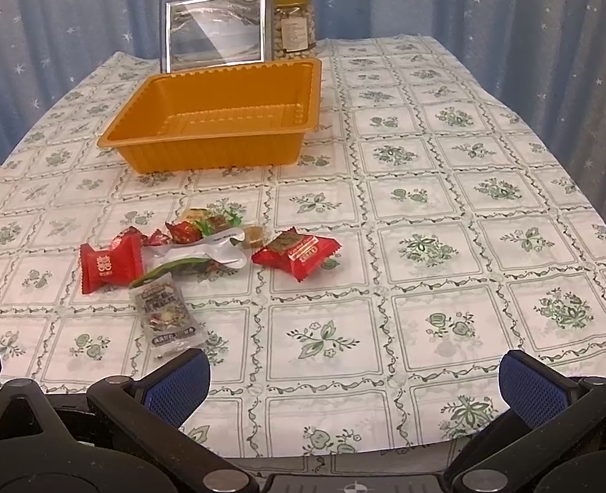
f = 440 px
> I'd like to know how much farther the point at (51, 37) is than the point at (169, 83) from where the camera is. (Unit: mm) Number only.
284
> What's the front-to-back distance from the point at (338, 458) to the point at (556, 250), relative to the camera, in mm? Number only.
109
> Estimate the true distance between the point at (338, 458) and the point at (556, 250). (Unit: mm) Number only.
277
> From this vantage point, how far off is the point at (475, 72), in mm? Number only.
1045
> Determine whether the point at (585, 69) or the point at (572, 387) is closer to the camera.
point at (572, 387)
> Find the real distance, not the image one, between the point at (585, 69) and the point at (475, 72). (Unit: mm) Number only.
362
